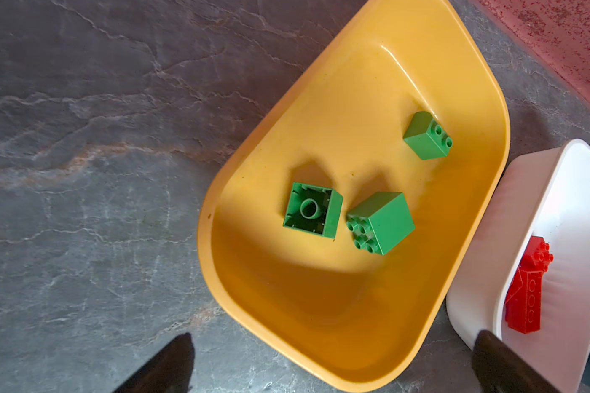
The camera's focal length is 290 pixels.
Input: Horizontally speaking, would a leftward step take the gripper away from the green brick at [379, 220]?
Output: yes
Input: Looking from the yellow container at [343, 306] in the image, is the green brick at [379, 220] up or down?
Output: up
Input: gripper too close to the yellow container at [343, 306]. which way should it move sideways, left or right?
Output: left
